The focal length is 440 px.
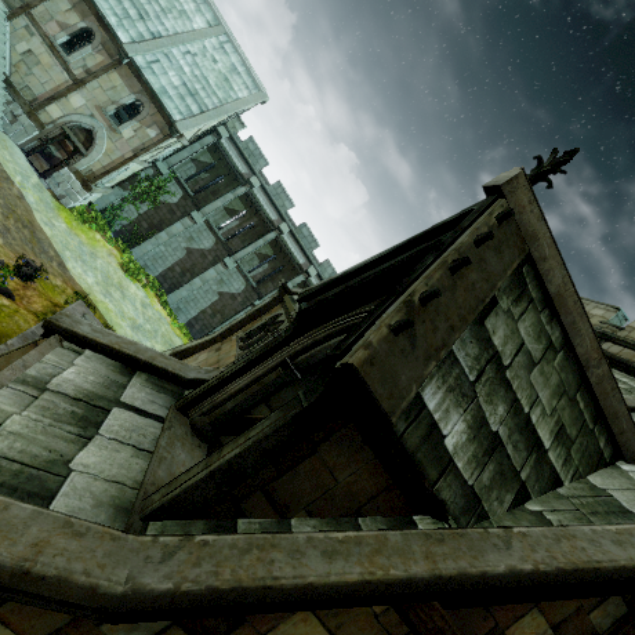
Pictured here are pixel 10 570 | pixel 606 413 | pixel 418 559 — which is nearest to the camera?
pixel 10 570

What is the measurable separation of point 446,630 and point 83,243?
25678 mm

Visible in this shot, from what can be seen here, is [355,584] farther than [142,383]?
No

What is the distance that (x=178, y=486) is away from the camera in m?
4.40

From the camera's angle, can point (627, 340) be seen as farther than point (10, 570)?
Yes

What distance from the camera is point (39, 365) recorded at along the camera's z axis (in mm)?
6030

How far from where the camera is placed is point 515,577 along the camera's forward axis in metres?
4.01

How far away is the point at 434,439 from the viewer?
4542mm

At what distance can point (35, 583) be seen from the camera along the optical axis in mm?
3271

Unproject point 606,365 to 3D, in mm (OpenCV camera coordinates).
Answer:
(4207, 681, 6091)

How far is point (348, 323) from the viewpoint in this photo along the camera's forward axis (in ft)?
20.1

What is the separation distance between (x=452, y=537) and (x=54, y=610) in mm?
3296

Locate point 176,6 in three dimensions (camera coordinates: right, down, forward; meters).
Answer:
(-8.13, -18.18, 25.63)

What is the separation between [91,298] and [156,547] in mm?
20198

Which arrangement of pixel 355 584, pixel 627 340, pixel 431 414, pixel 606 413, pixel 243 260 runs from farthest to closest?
pixel 243 260, pixel 627 340, pixel 606 413, pixel 431 414, pixel 355 584

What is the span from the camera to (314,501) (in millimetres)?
4681

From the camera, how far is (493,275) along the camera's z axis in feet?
16.6

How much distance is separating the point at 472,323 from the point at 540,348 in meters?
1.42

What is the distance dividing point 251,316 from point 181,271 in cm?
1636

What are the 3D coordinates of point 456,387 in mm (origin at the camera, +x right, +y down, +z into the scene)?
(1534, 751, 4754)

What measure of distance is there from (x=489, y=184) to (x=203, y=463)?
4678 millimetres

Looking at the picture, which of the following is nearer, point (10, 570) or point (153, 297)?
point (10, 570)

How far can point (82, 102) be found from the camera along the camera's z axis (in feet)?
78.9
